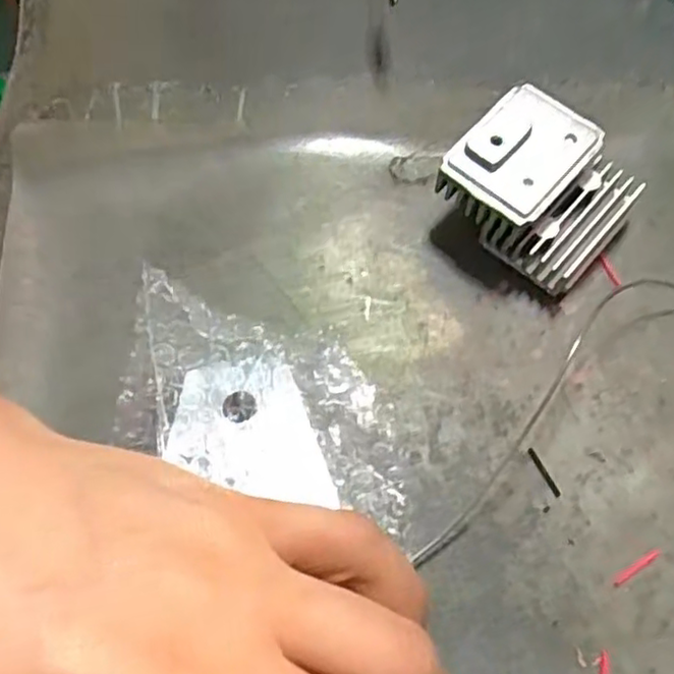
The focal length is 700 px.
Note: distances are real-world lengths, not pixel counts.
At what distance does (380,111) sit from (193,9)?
9.3cm

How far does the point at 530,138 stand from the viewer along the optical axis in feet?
0.683

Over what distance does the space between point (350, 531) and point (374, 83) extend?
0.564ft

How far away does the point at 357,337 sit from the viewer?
8.29 inches

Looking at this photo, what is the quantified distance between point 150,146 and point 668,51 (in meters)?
0.195

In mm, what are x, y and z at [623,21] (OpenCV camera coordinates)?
(111, -122, 269)

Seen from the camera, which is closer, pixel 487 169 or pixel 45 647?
pixel 45 647

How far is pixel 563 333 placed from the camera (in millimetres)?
213

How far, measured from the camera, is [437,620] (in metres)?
0.181

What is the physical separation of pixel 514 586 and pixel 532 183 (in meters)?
0.114

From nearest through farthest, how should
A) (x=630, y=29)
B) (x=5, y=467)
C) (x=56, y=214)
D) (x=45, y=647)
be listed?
(x=45, y=647)
(x=5, y=467)
(x=56, y=214)
(x=630, y=29)

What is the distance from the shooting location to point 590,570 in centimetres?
18.6

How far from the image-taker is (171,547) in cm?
14.0

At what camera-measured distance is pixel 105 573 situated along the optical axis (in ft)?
0.434

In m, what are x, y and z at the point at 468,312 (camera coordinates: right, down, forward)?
(0.041, -0.008, 0.216)

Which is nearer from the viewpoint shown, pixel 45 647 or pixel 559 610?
pixel 45 647

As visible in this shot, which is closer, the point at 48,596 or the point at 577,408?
the point at 48,596

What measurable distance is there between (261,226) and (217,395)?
0.220ft

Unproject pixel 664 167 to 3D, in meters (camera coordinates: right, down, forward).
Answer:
(0.110, -0.057, 0.233)

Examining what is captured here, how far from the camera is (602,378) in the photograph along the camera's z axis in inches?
8.21

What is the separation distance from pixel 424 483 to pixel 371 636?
0.202 feet

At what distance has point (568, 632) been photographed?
0.590ft

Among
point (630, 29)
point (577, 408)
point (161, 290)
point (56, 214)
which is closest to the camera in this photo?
point (161, 290)
